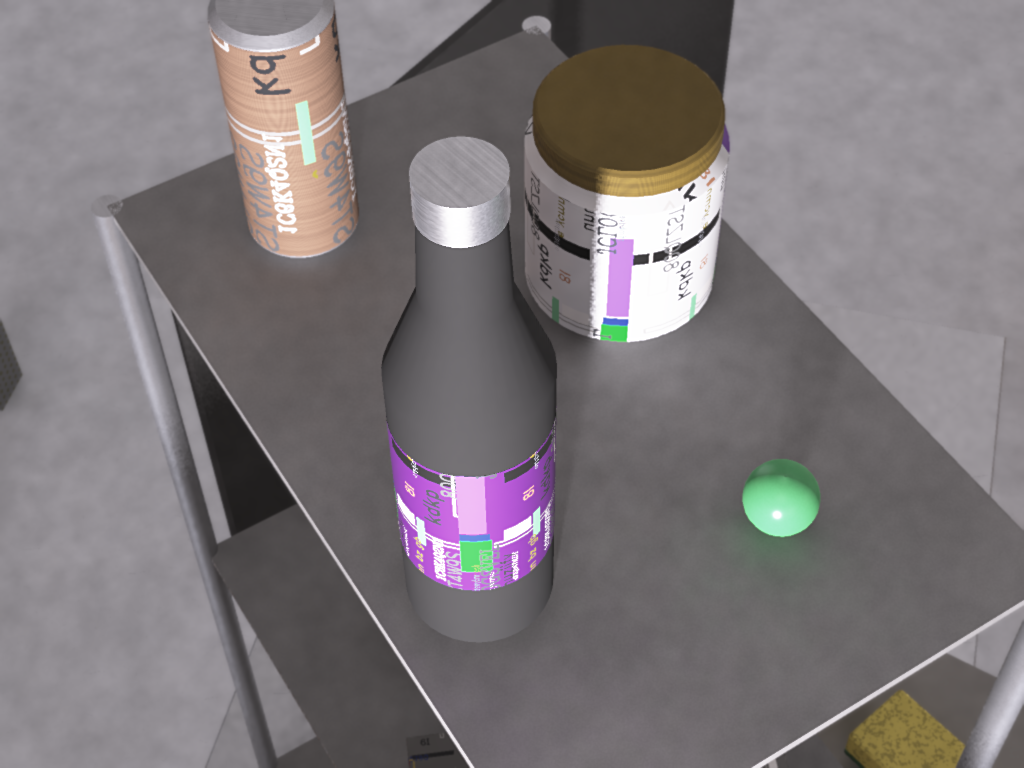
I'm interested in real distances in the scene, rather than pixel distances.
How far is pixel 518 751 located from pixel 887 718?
28.70 inches

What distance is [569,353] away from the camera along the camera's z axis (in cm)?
75.2

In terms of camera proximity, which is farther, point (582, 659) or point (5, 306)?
point (5, 306)

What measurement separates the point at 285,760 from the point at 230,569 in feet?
1.021

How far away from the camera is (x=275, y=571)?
41.18 inches

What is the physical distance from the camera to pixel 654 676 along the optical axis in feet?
2.140

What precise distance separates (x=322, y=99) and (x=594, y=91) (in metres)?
0.117

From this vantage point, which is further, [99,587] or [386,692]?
[99,587]

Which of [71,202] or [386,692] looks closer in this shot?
[386,692]

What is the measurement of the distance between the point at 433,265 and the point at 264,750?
83.3 centimetres

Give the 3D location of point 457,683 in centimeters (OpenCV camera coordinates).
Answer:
(-2.1, 11.6, 65.1)

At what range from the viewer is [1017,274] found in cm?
250.2

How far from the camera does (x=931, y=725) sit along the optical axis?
1.289m

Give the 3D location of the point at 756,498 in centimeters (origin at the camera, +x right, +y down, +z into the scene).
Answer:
(9.8, 4.6, 67.3)

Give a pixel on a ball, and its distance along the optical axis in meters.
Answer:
(781,497), 0.669 meters

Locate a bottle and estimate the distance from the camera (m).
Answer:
(471, 407), 0.547 m

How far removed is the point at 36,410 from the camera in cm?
236.5

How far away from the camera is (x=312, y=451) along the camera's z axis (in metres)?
0.720

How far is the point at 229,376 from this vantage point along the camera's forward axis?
2.447 feet
